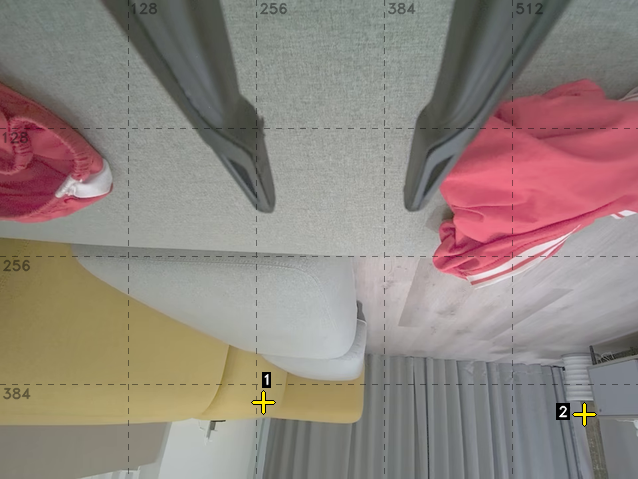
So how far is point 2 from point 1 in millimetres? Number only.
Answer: 2643
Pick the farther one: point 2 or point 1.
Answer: point 2
